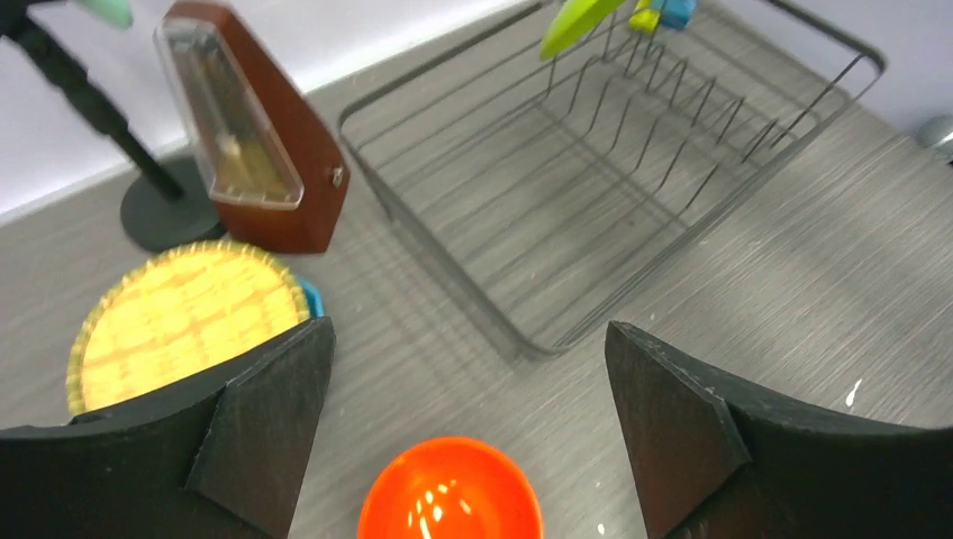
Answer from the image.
**To get closer to the brown metronome, which way should the gripper slide sideways in the camera's view, left or right?**
left

**Which image half, left or right, should the arm drop a lid in so it shares a side with the brown metronome?**
left

